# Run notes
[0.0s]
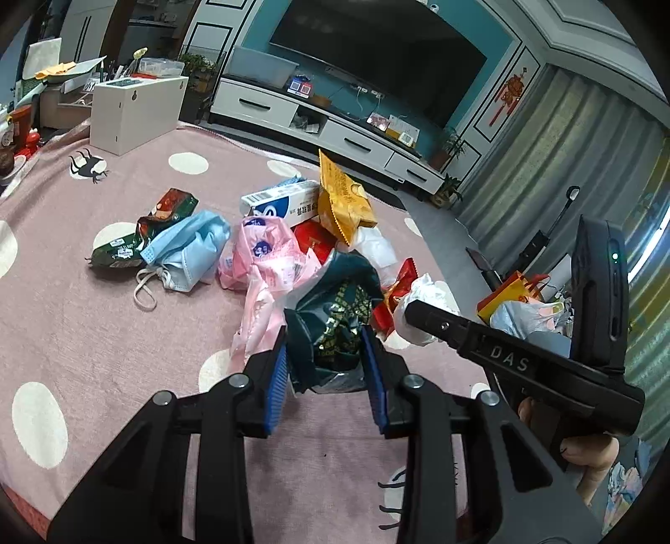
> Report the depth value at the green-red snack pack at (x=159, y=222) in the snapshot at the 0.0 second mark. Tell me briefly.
It's about 7.9 inches away.
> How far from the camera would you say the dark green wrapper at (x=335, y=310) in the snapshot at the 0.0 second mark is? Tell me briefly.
It's 4.5 inches away.
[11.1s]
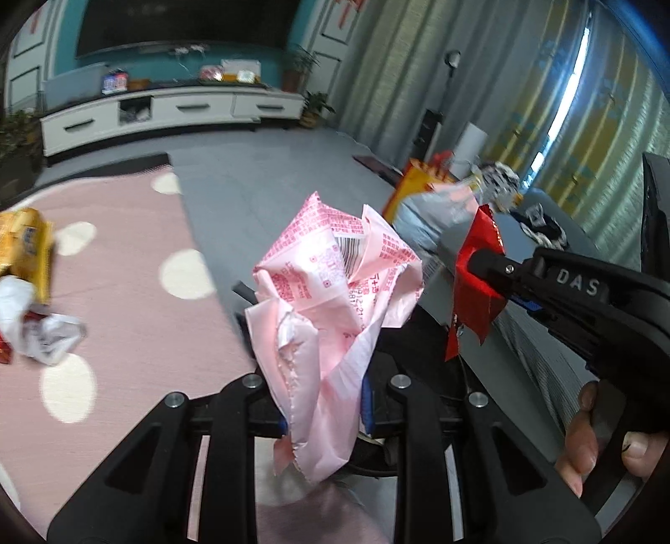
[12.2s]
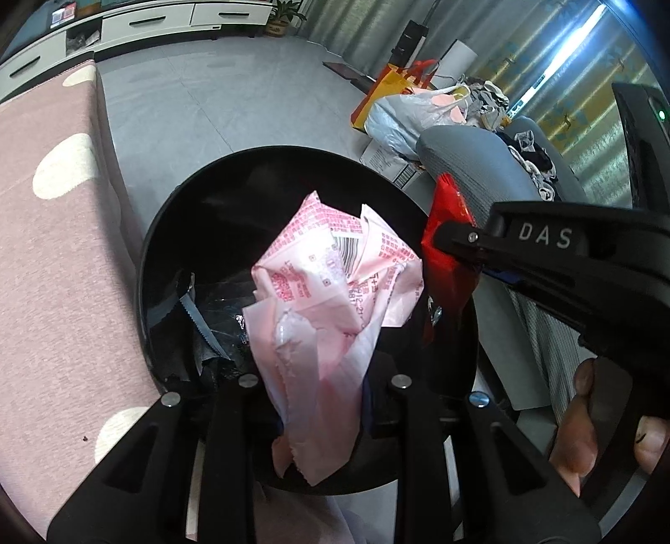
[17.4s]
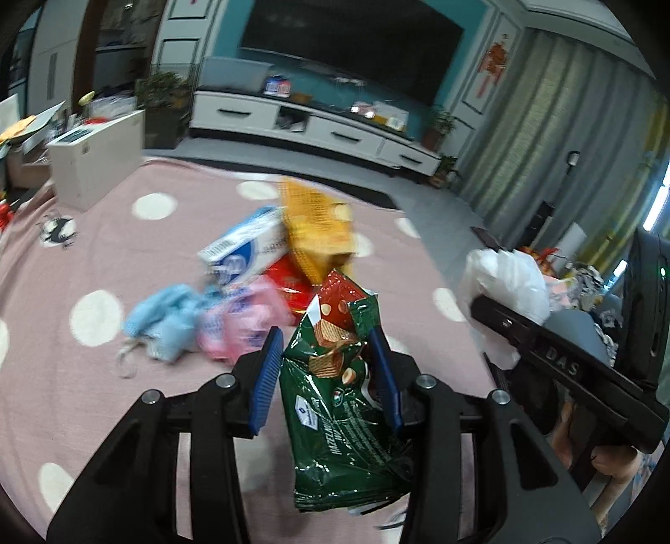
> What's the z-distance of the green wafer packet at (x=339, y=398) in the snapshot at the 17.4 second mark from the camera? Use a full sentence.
The camera is 3.9 inches from the green wafer packet at (x=339, y=398) in the snapshot at the 17.4 second mark.
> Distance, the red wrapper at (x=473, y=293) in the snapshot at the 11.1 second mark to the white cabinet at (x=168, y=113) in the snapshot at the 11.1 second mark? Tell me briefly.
They're about 75.2 inches apart.
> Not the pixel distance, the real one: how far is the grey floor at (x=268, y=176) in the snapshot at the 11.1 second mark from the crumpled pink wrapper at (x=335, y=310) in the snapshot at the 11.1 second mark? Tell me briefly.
approx 53.7 inches
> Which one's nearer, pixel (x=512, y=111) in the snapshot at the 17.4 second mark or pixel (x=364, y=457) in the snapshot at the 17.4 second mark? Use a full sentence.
The nearer one is pixel (x=364, y=457) in the snapshot at the 17.4 second mark.
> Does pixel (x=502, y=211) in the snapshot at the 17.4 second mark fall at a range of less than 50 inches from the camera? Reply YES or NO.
NO
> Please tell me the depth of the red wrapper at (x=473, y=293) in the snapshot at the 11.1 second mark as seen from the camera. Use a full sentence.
The red wrapper at (x=473, y=293) in the snapshot at the 11.1 second mark sits about 5.3 inches away.
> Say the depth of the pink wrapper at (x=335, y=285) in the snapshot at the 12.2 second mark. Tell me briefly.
Somewhere near 3.5 inches.
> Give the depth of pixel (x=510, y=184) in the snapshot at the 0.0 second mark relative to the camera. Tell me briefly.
Roughly 79.6 inches from the viewpoint.
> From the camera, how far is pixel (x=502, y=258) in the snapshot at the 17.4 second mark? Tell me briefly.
It's 5.6 inches away.
